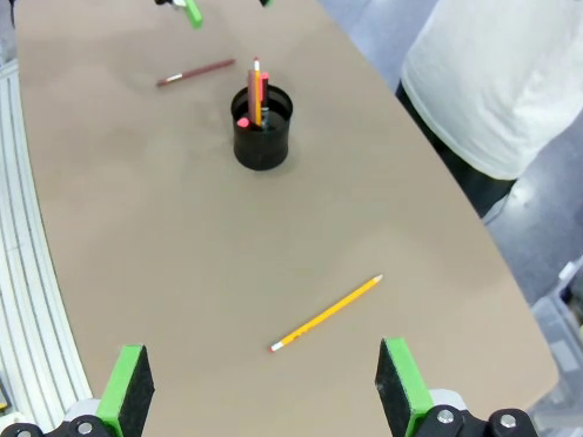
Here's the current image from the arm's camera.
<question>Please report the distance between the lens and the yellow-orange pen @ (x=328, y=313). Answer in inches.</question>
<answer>~21.2 in</answer>
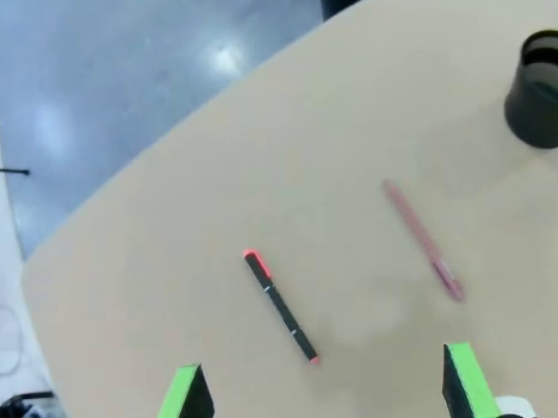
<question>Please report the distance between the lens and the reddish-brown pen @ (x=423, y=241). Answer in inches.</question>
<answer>~15.9 in</answer>
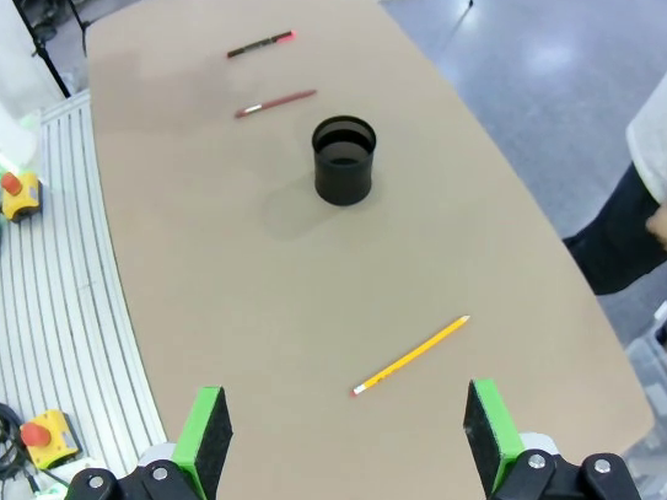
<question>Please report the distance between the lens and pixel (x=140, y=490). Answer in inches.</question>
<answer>~3.6 in</answer>
